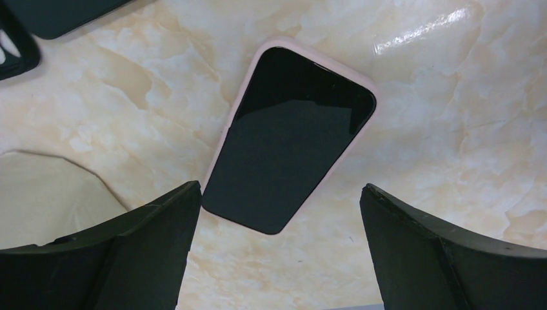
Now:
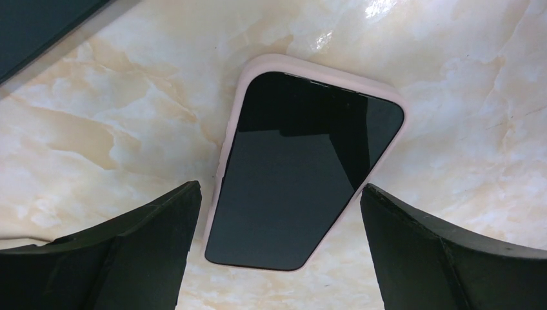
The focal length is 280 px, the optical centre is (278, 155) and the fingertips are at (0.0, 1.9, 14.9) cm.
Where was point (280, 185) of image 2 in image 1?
[272, 148]
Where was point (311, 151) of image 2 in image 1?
[301, 121]
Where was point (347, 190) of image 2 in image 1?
[325, 162]
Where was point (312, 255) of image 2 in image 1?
[290, 222]
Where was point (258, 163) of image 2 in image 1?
[257, 125]
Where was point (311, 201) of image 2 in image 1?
[295, 167]
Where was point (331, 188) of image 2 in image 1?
[312, 159]
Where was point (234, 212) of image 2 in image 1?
[230, 167]
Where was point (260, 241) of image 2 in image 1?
[248, 198]
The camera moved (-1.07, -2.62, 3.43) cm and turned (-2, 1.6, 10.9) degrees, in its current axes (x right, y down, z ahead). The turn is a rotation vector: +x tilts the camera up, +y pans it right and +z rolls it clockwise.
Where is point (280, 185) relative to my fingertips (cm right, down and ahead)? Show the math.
Same point in image 1: (272, 148)
Lens distortion: small
Corrected for the turn = (272, 148) rotated by (2, -1.6, -10.9) degrees = (262, 140)
Parallax in y = 140 - 185 = -45 px
Pixels from centre = 140 - 155 = -15 px
Depth = (focal length · move down - pixels from centre · move ahead) / parallax = (280 · (-2.62) - (-15) · 3.43) / (-45) = (-733.6 - (-51.45)) / (-45) = -682.15 / (-45) = 15.2 cm
Right of the camera = (x - centre x) · depth / focal length = (280 - 278) · 15.2 / 280 = 0.1 cm
Down from the camera = (y - centre y) · depth / focal length = (185 - 155) · 15.2 / 280 = 1.6 cm
Offset = (right, down, depth) - fingertips = (0.1, 1.6, 15.2) - (0.0, 1.9, 14.9) = (0.1, -0.3, 0.3) cm
Between the fingers? yes
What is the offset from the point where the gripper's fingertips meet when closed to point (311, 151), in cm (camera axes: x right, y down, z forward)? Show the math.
Same point in image 1: (301, 121)
Lens distortion: small
Corrected for the turn = (301, 121) rotated by (2, -1.6, -10.9) degrees = (285, 108)
Parallax in y = 108 - 151 = -43 px
Pixels from centre = 108 - 155 = -47 px
Depth = (focal length · move down - pixels from centre · move ahead) / parallax = (280 · (-2.62) - (-47) · 3.43) / (-43) = (-733.6 - (-161.21)) / (-43) = -572.39 / (-43) = 13.3 cm
Right of the camera = (x - centre x) · depth / focal length = (311 - 278) · 13.3 / 280 = 1.6 cm
Down from the camera = (y - centre y) · depth / focal length = (151 - 155) · 13.3 / 280 = -0.2 cm
Offset = (right, down, depth) - fingertips = (1.6, -0.2, 13.3) - (0.0, 1.9, 14.9) = (1.6, -2.1, -1.6) cm
Between the fingers? no
